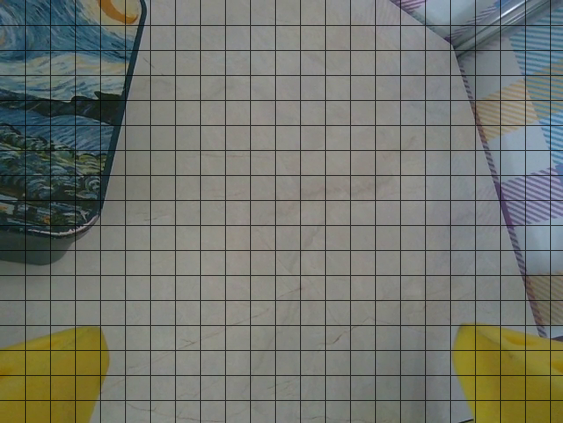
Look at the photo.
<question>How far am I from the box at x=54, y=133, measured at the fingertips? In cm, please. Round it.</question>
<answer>11 cm</answer>
